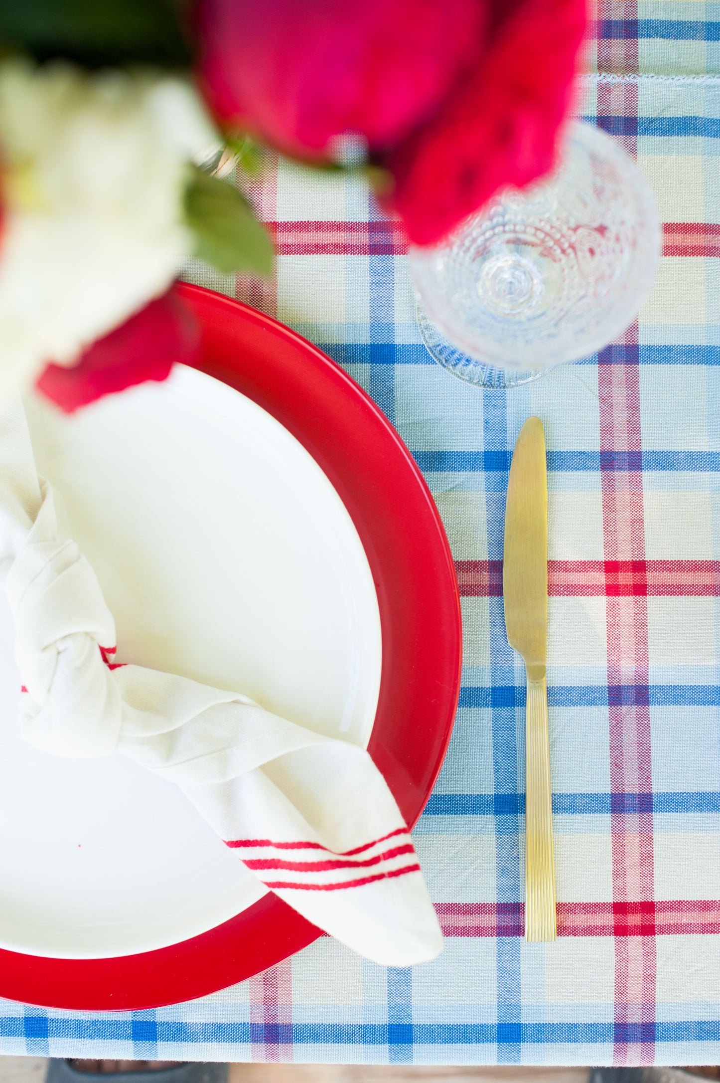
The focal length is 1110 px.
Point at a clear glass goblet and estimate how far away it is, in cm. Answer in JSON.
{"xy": [541, 269], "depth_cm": 46.0}
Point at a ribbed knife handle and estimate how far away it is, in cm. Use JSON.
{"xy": [538, 820], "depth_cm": 48.0}
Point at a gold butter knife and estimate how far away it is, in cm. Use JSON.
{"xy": [533, 655], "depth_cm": 48.2}
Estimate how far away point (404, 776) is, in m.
0.466
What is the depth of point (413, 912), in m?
0.420
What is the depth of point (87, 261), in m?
0.226
